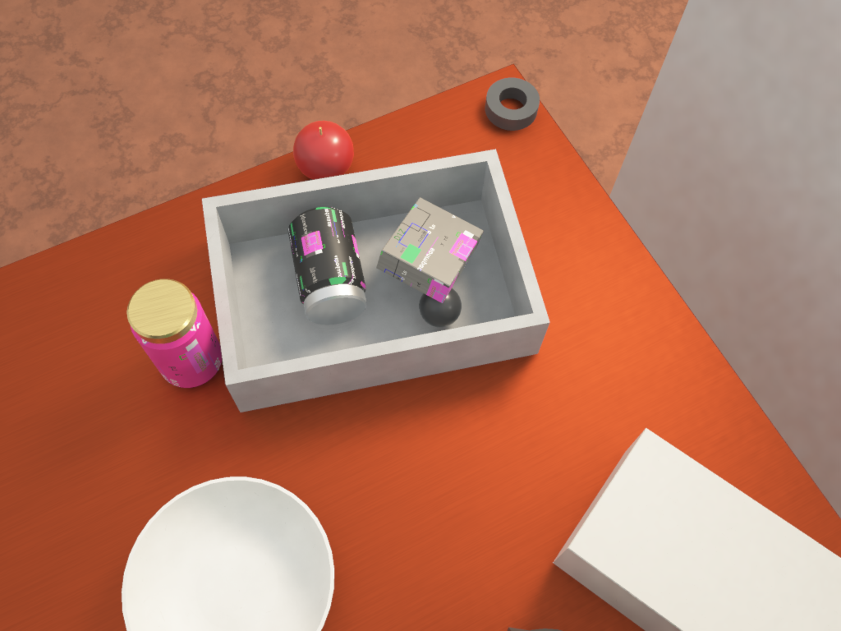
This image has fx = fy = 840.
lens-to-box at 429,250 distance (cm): 81.2
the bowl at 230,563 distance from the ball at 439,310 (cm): 30.3
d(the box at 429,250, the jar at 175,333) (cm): 25.1
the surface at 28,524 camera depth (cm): 76.4
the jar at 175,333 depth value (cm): 71.8
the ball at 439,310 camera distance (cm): 81.9
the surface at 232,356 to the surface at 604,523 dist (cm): 35.6
